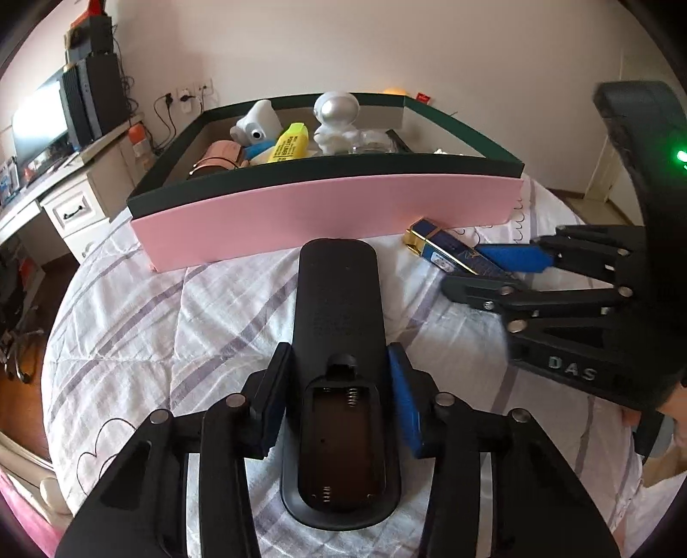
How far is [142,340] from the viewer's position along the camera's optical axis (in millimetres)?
114

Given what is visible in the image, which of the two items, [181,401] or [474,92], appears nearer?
[181,401]

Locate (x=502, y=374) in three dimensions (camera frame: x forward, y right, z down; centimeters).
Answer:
(10.7, 8.2, 4.6)

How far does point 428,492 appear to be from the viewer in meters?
0.07

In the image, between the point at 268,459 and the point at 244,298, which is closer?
the point at 268,459

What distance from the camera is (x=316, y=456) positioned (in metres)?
0.07

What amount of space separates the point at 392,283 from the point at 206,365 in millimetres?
106

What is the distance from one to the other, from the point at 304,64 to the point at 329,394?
125.0cm

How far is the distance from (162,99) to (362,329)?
130.9 centimetres

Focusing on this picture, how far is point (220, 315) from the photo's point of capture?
128 mm

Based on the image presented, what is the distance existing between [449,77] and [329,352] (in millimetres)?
1526

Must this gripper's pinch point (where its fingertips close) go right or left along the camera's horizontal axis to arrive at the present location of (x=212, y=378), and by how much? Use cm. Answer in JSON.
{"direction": "left", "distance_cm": 5.6}

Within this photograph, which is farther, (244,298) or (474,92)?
(474,92)

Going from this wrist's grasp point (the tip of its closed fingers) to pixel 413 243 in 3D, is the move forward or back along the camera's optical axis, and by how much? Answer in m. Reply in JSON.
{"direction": "forward", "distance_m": 0.030}

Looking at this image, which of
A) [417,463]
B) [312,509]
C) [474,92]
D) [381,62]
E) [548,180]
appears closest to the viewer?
[312,509]

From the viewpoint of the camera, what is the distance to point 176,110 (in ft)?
2.72

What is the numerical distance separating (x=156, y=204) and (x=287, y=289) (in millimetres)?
91

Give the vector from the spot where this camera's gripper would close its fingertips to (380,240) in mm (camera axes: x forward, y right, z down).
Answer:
(39, 29, -62)

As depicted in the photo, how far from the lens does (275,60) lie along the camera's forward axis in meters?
0.81

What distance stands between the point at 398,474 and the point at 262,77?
127.6 cm

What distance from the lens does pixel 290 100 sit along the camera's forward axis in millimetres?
272

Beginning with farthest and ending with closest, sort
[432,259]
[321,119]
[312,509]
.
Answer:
1. [321,119]
2. [432,259]
3. [312,509]

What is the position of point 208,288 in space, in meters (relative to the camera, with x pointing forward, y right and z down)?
(0.140, -0.074, 0.004)

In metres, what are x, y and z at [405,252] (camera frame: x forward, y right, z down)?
(0.163, 0.044, -0.019)

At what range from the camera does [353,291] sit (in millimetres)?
128

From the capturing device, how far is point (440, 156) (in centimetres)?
13.7

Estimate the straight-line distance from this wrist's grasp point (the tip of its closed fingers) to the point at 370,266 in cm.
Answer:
4.8
